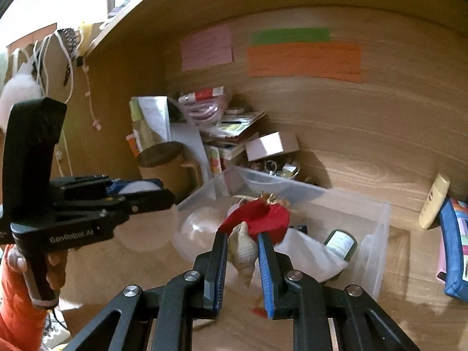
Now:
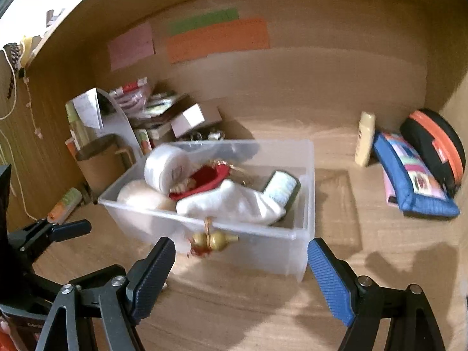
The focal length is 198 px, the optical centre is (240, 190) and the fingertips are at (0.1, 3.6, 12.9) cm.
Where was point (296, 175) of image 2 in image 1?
[355, 236]
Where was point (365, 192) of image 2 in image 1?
[420, 261]
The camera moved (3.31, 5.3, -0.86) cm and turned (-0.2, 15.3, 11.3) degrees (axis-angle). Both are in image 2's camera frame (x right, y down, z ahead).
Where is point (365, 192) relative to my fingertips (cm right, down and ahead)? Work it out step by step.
In image 1: (420, 261)
Lens distortion: too large to triangulate
Depth ≈ 26.7 cm
Right of the camera ≈ 19.8 cm
Down from the camera ≈ 0.4 cm
Offset = (right, down, depth) − fingertips = (19.8, 0.4, 26.7) − (0.1, 3.6, 12.9) = (19.7, -3.2, 13.8) cm
Between the fingers? no
